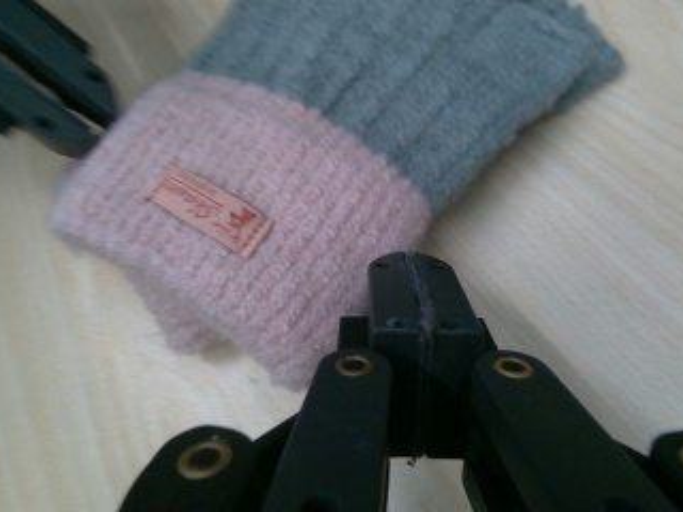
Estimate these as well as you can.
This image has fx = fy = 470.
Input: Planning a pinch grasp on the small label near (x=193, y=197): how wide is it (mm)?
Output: ~11mm
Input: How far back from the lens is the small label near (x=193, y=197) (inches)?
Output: ~4.3in
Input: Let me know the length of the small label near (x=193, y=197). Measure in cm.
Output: ~2.9cm
